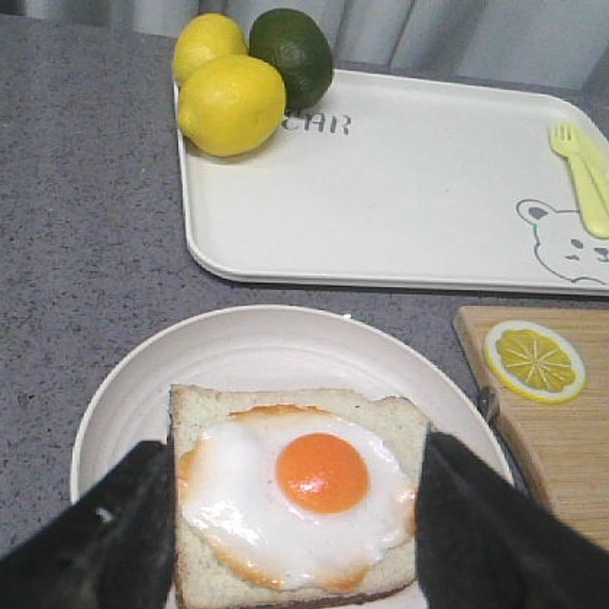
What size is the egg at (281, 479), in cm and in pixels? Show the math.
True span ≈ 8.9 cm
Edge pixels: (225, 419), (367, 570)
Span in pixels = sqrt((367 - 225)^2 + (570 - 419)^2) = 207 px
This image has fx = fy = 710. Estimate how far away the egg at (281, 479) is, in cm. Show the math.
Distance = focal length * true span / span in pixels = 710 * 8.9 / 207 = 30.5 cm
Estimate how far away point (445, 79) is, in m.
0.69
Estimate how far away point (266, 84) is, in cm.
48.7
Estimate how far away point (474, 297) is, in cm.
46.3
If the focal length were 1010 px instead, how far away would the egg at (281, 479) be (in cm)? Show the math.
Distance = focal length * true span / span in pixels = 1010 * 8.9 / 207 = 43.4 cm
